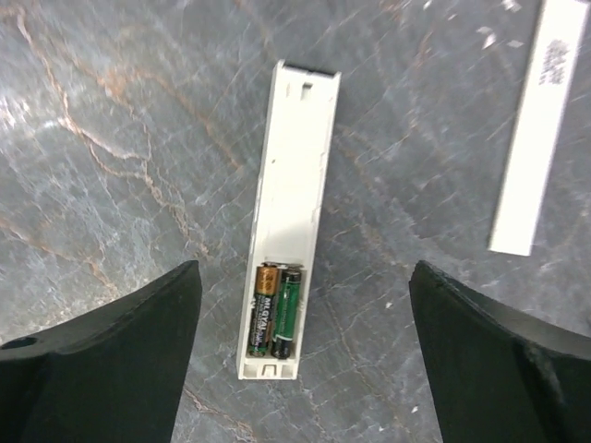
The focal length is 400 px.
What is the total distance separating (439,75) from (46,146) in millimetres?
200

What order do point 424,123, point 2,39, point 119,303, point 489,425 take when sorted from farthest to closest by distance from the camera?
point 424,123 > point 2,39 > point 119,303 > point 489,425

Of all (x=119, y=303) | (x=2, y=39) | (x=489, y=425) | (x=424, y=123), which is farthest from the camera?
(x=424, y=123)

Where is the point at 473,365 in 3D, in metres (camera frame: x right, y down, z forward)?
(0.041, 0.033, 0.090)

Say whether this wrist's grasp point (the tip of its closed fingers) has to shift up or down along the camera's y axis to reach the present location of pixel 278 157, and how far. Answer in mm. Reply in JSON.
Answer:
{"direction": "up", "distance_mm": 46}

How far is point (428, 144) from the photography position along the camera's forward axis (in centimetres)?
22.0

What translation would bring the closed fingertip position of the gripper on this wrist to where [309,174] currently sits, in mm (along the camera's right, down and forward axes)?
(3, -39, 36)

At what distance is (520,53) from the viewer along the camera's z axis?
0.22 metres

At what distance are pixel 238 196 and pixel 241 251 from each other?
2.9cm

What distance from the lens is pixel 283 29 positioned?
0.645ft

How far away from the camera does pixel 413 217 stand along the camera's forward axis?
224 millimetres

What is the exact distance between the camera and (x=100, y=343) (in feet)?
0.26

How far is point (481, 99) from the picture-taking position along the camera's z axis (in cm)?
22.3

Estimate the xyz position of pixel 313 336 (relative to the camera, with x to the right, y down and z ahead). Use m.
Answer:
(0.010, 0.064, 0.221)

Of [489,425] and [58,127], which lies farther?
[58,127]

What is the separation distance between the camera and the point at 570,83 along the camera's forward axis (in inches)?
9.21

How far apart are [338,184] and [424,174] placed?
51 millimetres

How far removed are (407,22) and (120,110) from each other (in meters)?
0.15

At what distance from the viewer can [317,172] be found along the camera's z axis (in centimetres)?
18.6

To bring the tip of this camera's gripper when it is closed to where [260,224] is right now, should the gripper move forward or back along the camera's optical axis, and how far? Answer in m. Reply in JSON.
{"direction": "forward", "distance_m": 0.035}

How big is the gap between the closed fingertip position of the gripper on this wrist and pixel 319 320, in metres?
0.08

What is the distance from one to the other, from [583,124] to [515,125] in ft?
0.17

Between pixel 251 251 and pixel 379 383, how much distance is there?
4.53 inches

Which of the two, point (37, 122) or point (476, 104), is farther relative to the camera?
point (476, 104)

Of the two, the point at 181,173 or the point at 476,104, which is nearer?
the point at 181,173

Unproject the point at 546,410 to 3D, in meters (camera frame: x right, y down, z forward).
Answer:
(0.041, 0.031, 0.062)

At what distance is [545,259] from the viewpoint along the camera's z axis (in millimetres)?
247
